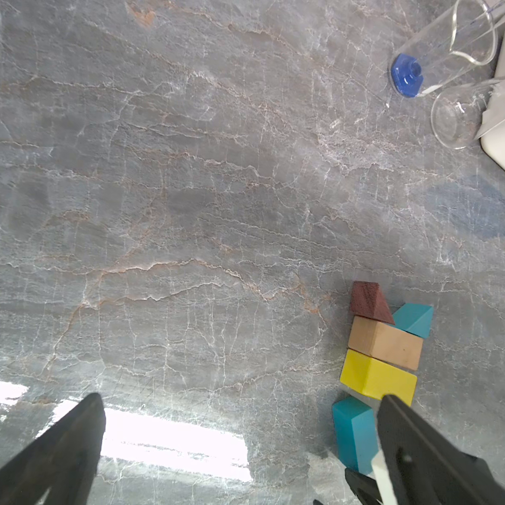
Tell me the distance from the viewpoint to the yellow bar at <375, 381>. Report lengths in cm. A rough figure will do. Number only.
24

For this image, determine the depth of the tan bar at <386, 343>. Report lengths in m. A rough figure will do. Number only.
0.25

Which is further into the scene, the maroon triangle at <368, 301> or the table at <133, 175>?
maroon triangle

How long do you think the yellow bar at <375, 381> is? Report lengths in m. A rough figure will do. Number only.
0.06

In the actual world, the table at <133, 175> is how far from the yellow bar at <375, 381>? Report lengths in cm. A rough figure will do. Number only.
25

